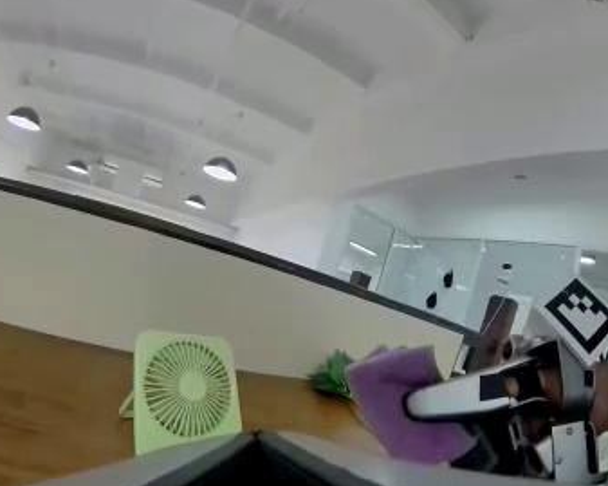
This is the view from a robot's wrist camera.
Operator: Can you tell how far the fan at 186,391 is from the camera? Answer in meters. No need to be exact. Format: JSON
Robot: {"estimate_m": 0.25}
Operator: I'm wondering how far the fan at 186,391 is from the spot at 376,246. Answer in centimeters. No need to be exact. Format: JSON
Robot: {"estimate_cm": 444}
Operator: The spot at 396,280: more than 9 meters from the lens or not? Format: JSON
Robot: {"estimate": false}
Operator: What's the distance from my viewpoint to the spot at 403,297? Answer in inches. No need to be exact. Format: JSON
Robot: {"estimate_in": 175}
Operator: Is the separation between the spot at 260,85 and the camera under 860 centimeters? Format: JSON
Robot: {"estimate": true}
